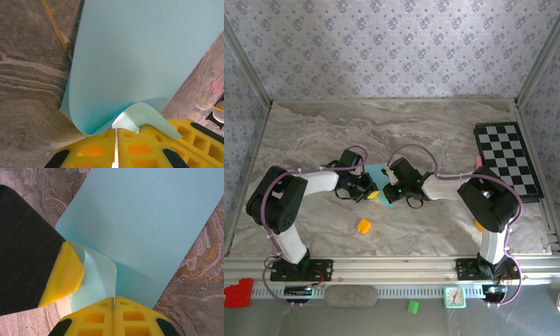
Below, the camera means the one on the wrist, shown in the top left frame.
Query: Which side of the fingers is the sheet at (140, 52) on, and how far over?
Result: Right by 11 millimetres
